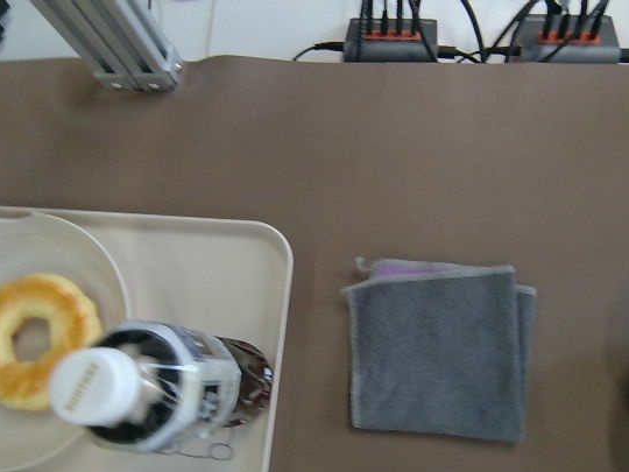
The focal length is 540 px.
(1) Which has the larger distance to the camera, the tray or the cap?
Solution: The tray.
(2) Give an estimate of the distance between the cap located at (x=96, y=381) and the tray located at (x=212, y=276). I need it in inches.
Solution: 8.6 inches.
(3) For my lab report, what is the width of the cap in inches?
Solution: 1.4 inches.
